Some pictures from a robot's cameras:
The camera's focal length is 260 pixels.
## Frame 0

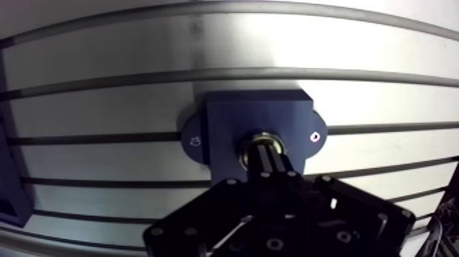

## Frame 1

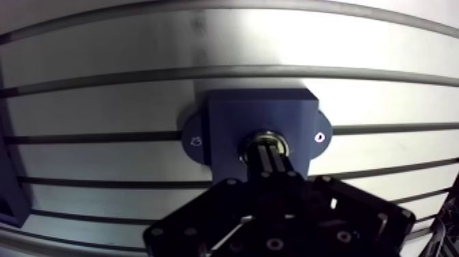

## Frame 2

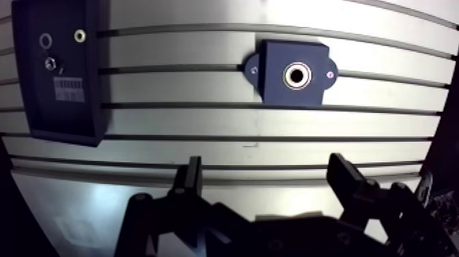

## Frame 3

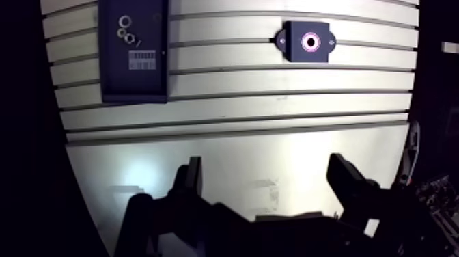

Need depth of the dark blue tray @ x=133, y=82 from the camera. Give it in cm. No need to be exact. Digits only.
46
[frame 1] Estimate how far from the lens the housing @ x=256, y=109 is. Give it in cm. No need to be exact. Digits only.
17
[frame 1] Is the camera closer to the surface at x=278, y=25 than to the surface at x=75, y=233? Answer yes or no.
Yes
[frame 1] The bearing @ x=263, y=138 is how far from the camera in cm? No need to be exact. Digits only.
17
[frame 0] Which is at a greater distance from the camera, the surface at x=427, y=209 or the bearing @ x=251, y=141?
surface at x=427, y=209
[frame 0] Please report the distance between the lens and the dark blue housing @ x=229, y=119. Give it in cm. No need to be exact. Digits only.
18
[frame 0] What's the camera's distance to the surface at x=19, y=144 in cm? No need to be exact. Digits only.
21
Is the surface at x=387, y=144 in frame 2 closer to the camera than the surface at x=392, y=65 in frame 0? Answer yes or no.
No
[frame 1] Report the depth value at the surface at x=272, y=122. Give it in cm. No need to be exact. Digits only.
17
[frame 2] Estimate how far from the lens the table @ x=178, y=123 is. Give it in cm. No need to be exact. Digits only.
35
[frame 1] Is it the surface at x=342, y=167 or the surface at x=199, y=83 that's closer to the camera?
surface at x=199, y=83
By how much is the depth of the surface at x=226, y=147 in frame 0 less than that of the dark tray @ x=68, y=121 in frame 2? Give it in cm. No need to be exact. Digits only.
16
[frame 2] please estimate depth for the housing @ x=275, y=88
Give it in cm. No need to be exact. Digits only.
29
